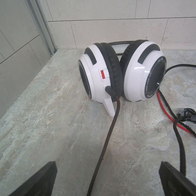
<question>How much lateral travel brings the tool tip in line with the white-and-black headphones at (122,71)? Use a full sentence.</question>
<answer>For the fingers to line up with the white-and-black headphones at (122,71), the hand should shift 25 millimeters right.</answer>
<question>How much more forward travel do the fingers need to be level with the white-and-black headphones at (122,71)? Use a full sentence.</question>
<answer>Along the gripper's pointing direction, the white-and-black headphones at (122,71) lies ahead of the fingertips by 110 millimeters.</answer>
